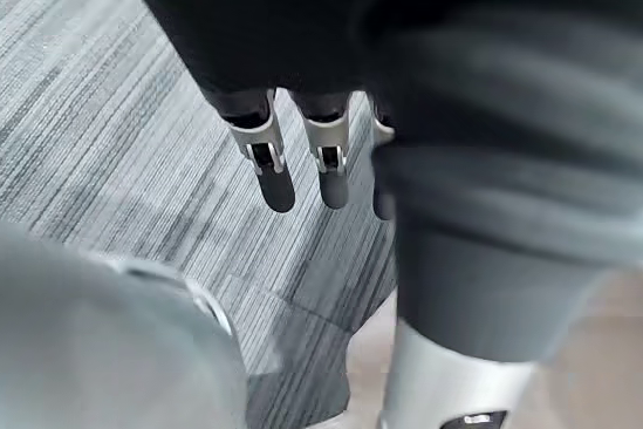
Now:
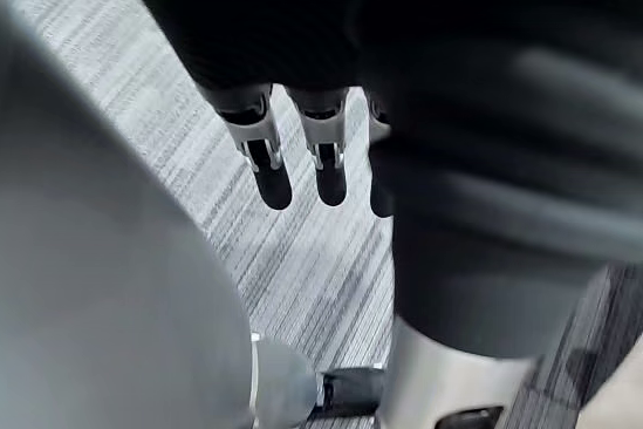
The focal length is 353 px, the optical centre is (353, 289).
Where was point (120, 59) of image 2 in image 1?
out of view
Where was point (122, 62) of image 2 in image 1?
out of view
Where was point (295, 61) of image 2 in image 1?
on the gripper
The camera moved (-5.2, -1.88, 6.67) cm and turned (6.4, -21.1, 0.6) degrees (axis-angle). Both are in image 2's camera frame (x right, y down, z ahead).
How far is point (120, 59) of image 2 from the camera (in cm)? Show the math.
In image 1: out of view, so can't triangulate
Depth ≈ 62.8 cm
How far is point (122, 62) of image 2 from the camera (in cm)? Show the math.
In image 1: out of view, so can't triangulate
Depth ≈ 62.6 cm
